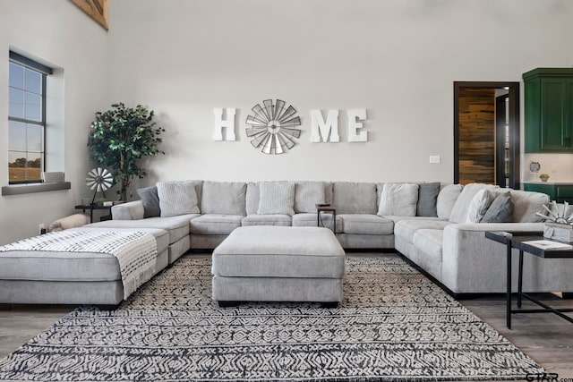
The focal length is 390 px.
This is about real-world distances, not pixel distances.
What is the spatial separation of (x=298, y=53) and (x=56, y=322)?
184 inches

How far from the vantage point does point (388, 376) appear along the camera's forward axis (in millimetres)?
1893

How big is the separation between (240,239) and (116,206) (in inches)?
86.5

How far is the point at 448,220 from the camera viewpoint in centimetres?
477

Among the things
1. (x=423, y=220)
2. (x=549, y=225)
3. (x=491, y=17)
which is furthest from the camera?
(x=491, y=17)

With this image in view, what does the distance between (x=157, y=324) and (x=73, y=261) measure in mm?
767

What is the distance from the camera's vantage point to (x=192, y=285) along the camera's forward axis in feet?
11.3

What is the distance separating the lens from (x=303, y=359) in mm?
2066

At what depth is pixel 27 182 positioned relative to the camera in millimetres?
4414

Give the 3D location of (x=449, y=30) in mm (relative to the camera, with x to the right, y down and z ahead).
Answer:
(2418, -2371, 5793)

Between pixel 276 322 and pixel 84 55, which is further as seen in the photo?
pixel 84 55

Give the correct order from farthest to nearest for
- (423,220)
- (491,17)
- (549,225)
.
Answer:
1. (491,17)
2. (423,220)
3. (549,225)

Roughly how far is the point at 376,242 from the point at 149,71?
13.5 feet

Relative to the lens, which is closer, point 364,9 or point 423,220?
point 423,220

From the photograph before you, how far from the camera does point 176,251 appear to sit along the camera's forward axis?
423cm

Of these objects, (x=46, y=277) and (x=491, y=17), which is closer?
(x=46, y=277)

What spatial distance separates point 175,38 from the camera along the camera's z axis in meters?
5.83

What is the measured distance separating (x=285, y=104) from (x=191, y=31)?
1766 millimetres

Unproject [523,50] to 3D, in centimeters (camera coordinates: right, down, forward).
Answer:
(351, -208, 580)

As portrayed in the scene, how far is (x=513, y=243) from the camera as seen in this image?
2418mm

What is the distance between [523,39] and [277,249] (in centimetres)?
534

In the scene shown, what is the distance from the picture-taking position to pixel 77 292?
2.76 metres

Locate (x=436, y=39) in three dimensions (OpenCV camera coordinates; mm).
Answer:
(2219, -2239, 5793)
